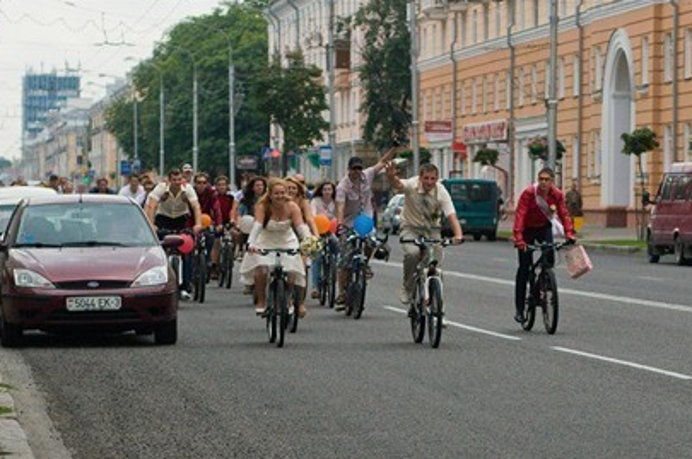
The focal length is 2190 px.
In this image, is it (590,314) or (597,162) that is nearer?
(590,314)

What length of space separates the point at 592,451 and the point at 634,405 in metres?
2.54

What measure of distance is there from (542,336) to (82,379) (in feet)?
18.9

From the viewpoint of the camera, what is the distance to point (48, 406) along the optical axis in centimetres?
1427

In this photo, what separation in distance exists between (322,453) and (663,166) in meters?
59.7

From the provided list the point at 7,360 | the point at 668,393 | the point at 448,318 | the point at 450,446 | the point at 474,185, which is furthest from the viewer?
the point at 474,185

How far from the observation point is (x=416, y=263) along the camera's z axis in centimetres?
2093

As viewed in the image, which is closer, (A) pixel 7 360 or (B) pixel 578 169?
(A) pixel 7 360

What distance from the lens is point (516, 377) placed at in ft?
52.3

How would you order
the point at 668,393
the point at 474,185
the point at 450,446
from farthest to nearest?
1. the point at 474,185
2. the point at 668,393
3. the point at 450,446

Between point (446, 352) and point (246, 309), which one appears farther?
point (246, 309)

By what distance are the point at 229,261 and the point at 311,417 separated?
1961 centimetres

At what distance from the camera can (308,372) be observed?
655 inches

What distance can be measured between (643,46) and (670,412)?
58.9 meters

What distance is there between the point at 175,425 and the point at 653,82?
58.4 m

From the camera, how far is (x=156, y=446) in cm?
1191

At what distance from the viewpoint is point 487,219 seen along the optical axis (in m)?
67.6

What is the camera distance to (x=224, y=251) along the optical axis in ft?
108

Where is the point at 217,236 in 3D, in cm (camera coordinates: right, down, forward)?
(-190, 10, 3243)

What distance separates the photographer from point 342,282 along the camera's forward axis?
25008 millimetres

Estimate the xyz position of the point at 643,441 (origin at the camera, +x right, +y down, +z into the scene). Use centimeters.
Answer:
(158, 113, 1178)

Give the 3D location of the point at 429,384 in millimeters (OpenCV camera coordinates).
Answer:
(586, 1090, 15456)

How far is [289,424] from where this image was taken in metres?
12.9
